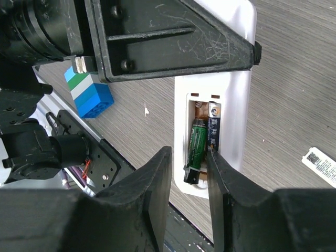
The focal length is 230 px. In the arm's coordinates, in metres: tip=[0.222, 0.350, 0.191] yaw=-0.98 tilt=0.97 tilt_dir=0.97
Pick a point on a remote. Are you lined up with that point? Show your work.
Remote: at (236, 99)
Where the gripper would land, going straight down: (189, 152)
Error right in the image: about 0.032 m
Error up in the image: about 0.034 m
Image right, in the arm's axes = (cos(yaw), sin(yaw)) = (cos(-0.98), sin(-0.98)) = (0.557, -0.830)
Image up, in the arm's axes = (-sin(yaw), cos(yaw)) = (0.830, 0.557)
Move = error right * image right + error up * image up = 0.032 * (0.557, -0.830) + 0.034 * (0.830, 0.557) = (0.046, -0.008) m
Target = tip + move = (0.222, 0.350) + (0.046, -0.008) = (0.268, 0.342) m
Length of the move = sqrt(0.046^2 + (-0.008)^2) = 0.047 m
Lined up (within 0.02 m)? 0.047 >= 0.02, so no
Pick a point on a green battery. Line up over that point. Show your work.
Green battery: at (197, 141)
Where the gripper would land, going straight down: (189, 152)
Error right in the image: about 0.005 m
Error up in the image: about 0.007 m
Image right, in the arm's axes = (cos(yaw), sin(yaw)) = (cos(-0.98), sin(-0.98)) = (0.557, -0.830)
Image up, in the arm's axes = (-sin(yaw), cos(yaw)) = (0.830, 0.557)
Move = error right * image right + error up * image up = 0.005 * (0.557, -0.830) + 0.007 * (0.830, 0.557) = (0.009, 0.000) m
Target = tip + move = (0.222, 0.350) + (0.009, 0.000) = (0.231, 0.350) m
Length of the move = sqrt(0.009^2 + 0.000^2) = 0.009 m
Lined up to begin with (within 0.02 m)? 0.009 < 0.02, so yes
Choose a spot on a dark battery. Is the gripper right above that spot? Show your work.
Dark battery: at (214, 126)
Where the gripper would land, going straight down: (189, 152)
Error right in the image: about 0.017 m
Error up in the image: about 0.018 m
Image right, in the arm's axes = (cos(yaw), sin(yaw)) = (cos(-0.98), sin(-0.98)) = (0.557, -0.830)
Image up, in the arm's axes = (-sin(yaw), cos(yaw)) = (0.830, 0.557)
Move = error right * image right + error up * image up = 0.017 * (0.557, -0.830) + 0.018 * (0.830, 0.557) = (0.024, -0.004) m
Target = tip + move = (0.222, 0.350) + (0.024, -0.004) = (0.246, 0.346) m
Length of the move = sqrt(0.024^2 + (-0.004)^2) = 0.024 m
Lined up (within 0.02 m)? 0.024 >= 0.02, so no
